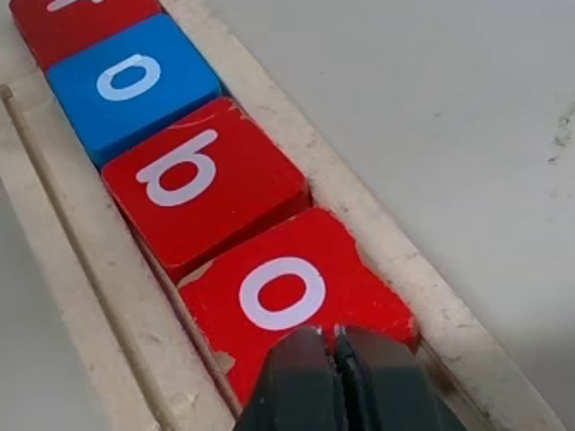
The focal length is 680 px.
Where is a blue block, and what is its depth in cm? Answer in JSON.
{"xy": [122, 90], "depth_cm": 14.2}
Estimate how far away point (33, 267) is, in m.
0.135
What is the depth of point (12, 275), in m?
0.135
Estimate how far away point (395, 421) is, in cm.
7.1
